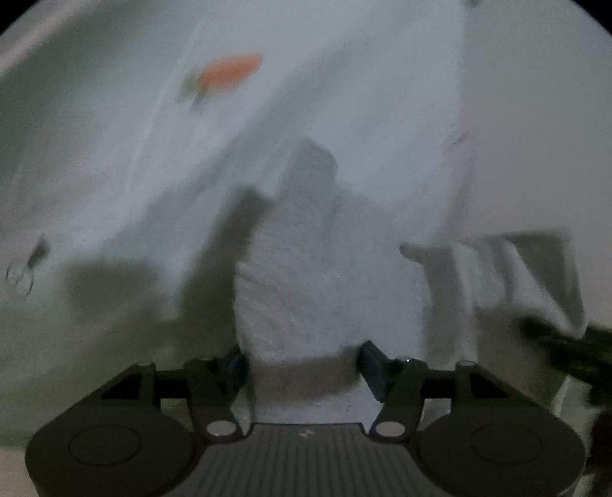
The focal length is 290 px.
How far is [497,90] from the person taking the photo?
0.976ft

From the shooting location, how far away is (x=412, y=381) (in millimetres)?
82

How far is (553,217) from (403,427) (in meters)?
0.40

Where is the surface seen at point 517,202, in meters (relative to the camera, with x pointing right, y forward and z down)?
(0.290, 0.317, -0.089)

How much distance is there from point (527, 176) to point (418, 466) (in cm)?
41.6

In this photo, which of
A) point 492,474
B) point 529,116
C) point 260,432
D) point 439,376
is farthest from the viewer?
point 529,116

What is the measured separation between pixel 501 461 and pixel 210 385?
0.08m

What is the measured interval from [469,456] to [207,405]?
6.5cm

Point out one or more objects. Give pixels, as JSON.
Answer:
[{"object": "white garment", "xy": [328, 275]}]

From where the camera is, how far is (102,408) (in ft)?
0.17

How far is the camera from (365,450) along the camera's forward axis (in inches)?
1.96

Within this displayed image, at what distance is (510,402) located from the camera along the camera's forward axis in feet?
0.20

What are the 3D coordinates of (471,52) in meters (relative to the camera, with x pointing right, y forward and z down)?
(0.254, 0.304, -0.341)

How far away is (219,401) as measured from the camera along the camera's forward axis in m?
0.07

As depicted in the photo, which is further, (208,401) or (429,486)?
(208,401)

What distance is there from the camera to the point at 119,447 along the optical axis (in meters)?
0.04

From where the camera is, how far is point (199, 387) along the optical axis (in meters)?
0.07
